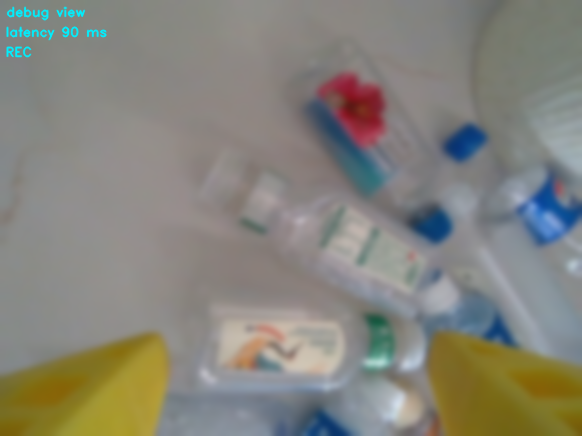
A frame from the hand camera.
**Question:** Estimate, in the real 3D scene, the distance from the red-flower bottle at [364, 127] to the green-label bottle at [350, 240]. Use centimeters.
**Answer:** roughly 7.7 centimeters

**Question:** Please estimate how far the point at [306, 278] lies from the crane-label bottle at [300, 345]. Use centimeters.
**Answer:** roughly 6.6 centimeters

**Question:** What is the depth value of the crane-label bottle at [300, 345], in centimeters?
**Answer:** roughly 20.7 centimeters

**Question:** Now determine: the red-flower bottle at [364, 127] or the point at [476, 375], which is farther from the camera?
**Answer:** the red-flower bottle at [364, 127]

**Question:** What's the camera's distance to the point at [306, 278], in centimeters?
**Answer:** roughly 26.7 centimeters

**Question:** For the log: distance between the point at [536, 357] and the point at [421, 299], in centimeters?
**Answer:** roughly 16.5 centimeters

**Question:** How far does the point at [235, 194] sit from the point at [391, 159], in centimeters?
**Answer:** roughly 10.9 centimeters

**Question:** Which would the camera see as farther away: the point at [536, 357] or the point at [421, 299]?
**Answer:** the point at [421, 299]

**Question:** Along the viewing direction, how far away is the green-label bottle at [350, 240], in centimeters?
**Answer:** roughly 22.2 centimeters

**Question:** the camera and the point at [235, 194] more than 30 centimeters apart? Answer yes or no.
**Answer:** no

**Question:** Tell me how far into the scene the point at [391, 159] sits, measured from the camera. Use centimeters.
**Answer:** roughly 24.3 centimeters

